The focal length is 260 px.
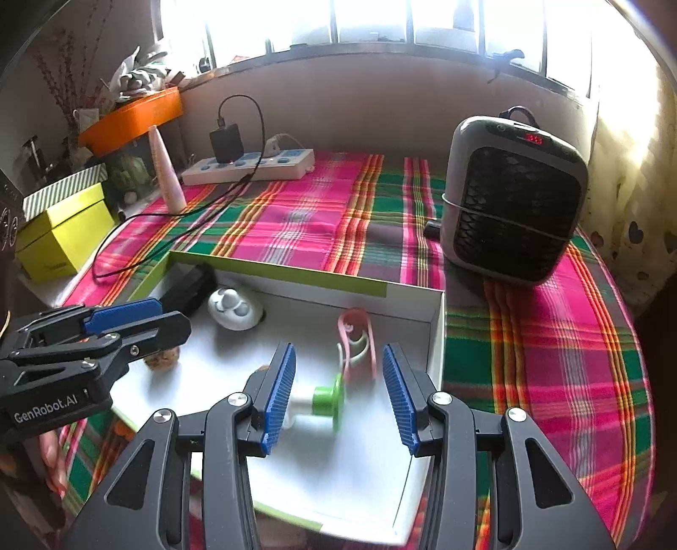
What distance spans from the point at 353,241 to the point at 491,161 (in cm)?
14.8

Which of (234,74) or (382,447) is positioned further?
(234,74)

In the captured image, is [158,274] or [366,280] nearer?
[366,280]

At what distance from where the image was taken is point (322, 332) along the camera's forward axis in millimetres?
182

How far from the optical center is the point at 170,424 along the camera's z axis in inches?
2.35

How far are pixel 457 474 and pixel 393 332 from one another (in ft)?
0.43

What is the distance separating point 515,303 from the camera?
18.3 cm

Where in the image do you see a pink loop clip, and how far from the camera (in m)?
[360,339], 0.159 m

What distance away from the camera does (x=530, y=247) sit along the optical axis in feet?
0.52

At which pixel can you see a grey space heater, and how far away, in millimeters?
(512, 199), 146 millimeters

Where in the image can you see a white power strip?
(250,163)

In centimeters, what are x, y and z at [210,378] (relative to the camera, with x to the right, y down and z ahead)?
(-8.9, 6.7, 16.0)

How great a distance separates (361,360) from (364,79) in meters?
0.47

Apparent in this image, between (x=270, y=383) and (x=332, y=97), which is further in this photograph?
(x=332, y=97)

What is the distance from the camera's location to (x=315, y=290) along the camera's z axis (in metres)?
0.19

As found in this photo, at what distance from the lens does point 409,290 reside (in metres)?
0.16

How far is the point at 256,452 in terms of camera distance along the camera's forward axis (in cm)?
6.5

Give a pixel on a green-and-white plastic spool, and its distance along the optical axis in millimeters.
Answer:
(317, 402), 125 millimeters

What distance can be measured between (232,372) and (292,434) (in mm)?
62

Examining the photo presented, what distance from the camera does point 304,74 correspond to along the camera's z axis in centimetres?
37.4

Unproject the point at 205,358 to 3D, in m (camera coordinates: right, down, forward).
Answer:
(-0.097, 0.055, 0.171)
